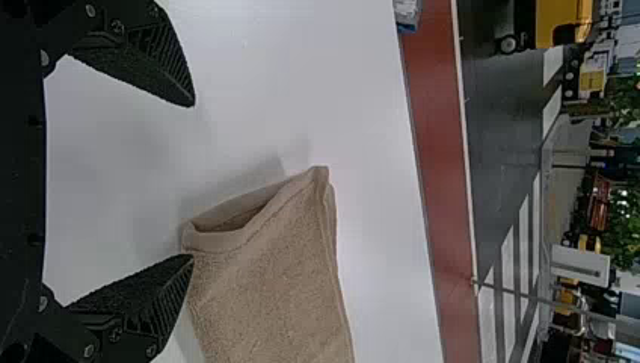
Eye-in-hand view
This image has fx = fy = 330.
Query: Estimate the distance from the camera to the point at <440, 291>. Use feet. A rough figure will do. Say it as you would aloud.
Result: nine feet
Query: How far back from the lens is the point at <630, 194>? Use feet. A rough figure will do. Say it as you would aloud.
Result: twenty-eight feet
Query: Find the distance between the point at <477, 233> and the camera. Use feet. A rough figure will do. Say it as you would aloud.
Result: eleven feet
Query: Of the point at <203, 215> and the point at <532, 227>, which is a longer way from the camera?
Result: the point at <532, 227>
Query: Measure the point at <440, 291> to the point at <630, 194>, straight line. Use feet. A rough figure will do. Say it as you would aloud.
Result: thirty-one feet
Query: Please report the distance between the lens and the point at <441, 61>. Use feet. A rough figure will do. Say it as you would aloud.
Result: eight feet
